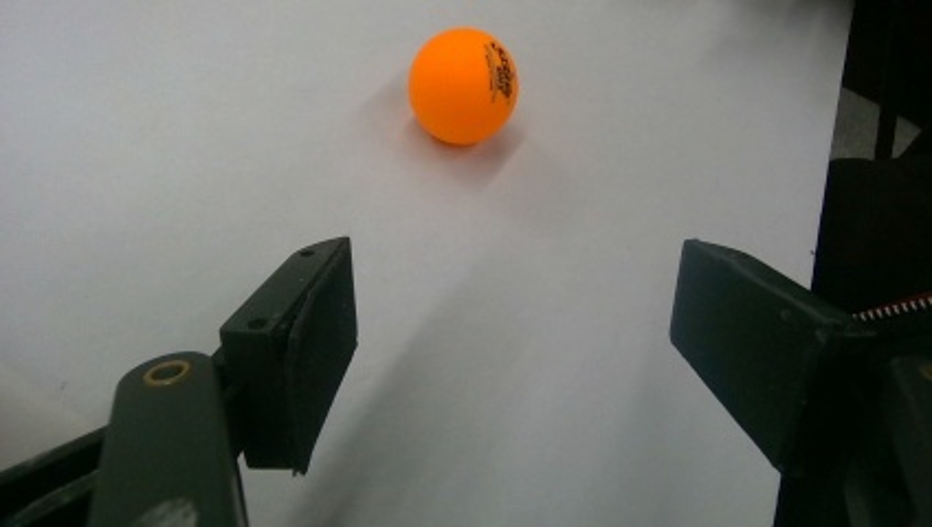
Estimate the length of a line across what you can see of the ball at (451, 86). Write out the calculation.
Physical size ~ 3.8 cm
Edges: (407, 86), (517, 86)
Apparent size = 517 - 407 = 110 px
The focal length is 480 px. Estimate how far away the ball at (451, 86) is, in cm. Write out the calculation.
Depth = focal length * physical size / apparent size = 480 * 3.8 / 110 = 16.6 cm
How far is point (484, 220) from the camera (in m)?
0.17
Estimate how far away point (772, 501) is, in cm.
14.1
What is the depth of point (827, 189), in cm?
22.0
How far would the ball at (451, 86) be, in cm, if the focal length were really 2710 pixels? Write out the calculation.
Depth = focal length * physical size / apparent size = 2710 * 3.8 / 110 = 93.6 cm
